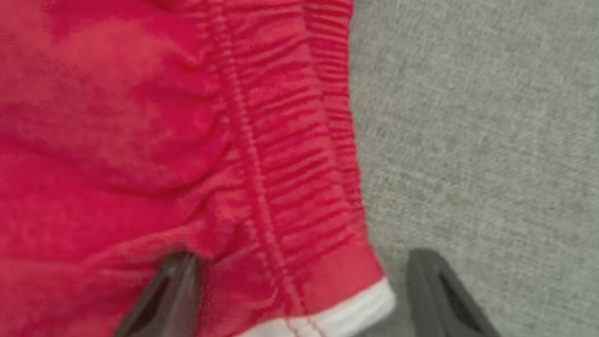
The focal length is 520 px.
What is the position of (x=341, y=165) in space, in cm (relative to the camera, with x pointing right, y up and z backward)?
(0.8, 0.0, -10.6)

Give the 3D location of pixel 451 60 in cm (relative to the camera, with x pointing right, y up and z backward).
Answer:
(3.6, 2.5, -12.7)

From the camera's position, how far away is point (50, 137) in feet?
0.33

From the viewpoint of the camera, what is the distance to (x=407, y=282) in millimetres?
98

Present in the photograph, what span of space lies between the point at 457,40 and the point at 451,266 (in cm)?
6.1

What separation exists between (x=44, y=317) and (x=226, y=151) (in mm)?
46

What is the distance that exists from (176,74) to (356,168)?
0.04 meters

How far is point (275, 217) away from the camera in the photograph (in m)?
0.10

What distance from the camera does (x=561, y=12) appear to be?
0.14m

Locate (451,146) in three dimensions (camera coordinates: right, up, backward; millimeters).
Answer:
(33, 5, -116)

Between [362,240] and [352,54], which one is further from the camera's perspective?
[352,54]

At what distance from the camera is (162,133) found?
0.336 feet

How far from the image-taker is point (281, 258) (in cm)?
9.5

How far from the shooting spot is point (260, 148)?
0.336 feet

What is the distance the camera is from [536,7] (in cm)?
13.9

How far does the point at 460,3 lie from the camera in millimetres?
137

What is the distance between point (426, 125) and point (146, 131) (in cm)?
6.0

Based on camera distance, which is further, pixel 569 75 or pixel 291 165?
pixel 569 75

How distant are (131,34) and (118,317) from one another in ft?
0.19

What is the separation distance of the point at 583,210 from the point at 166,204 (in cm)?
8.8

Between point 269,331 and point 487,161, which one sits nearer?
point 269,331
